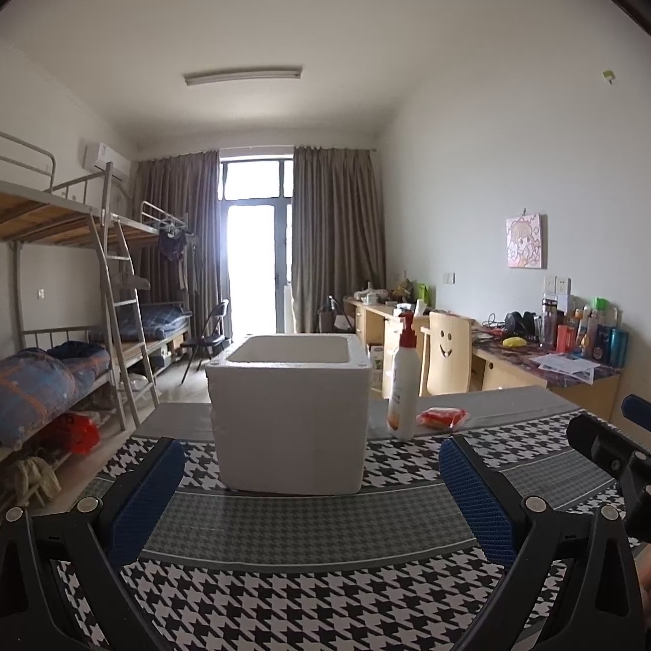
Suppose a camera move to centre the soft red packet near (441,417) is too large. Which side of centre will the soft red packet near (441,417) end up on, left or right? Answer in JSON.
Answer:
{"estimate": "left"}
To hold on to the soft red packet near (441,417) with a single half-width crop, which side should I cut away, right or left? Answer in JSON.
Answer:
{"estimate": "left"}
